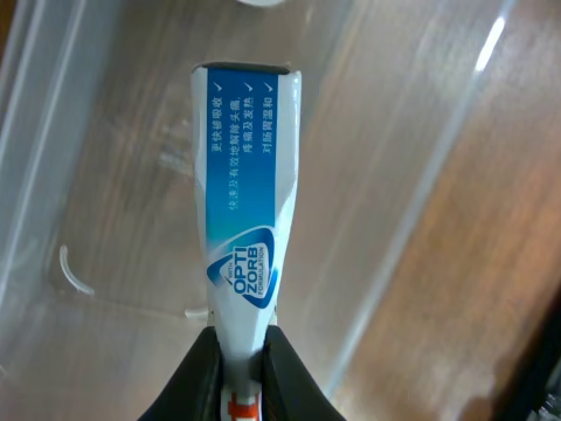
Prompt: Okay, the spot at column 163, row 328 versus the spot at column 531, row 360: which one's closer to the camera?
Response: spot at column 163, row 328

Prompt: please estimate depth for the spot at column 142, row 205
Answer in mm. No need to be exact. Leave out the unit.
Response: 203

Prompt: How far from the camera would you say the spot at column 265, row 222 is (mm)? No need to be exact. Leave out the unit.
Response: 82

